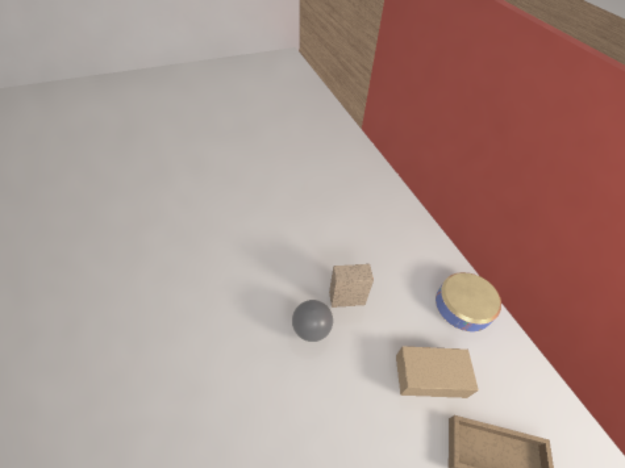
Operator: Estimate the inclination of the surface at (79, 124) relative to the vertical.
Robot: 90 degrees
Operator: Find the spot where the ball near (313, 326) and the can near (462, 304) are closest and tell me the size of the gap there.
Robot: 163 mm
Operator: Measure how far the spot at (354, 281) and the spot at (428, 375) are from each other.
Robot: 146 mm
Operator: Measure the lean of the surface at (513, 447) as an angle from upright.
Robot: 89 degrees
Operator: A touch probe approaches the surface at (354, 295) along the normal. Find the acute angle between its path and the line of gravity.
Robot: 90 degrees
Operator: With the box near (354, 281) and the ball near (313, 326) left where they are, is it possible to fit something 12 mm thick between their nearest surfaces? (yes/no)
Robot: Yes
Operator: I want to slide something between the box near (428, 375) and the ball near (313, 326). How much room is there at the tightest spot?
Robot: 93 mm
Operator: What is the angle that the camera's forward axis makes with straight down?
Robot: 40 degrees
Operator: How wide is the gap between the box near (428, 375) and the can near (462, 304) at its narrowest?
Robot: 43 mm
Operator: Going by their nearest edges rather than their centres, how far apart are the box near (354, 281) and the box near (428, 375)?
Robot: 85 mm
